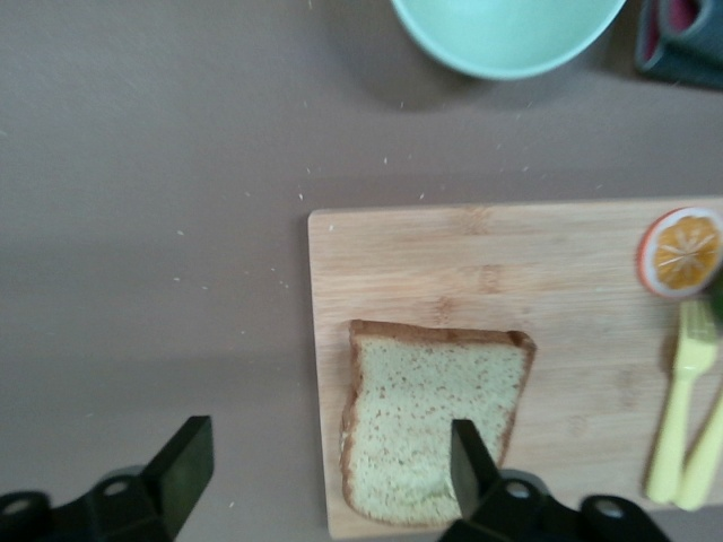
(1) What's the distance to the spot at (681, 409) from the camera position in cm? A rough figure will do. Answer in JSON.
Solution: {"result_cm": 30}
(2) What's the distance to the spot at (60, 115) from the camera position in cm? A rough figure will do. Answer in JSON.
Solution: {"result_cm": 24}
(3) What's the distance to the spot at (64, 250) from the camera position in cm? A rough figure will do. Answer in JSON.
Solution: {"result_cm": 26}
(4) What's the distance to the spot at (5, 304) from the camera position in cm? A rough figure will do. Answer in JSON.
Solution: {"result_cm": 27}
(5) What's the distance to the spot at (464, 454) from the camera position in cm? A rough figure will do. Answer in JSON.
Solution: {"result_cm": 13}
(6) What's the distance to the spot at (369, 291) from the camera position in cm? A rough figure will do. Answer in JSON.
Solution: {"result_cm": 27}
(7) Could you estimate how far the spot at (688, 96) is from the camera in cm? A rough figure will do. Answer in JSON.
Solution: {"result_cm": 26}
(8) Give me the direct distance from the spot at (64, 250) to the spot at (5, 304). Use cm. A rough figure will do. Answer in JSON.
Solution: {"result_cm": 5}
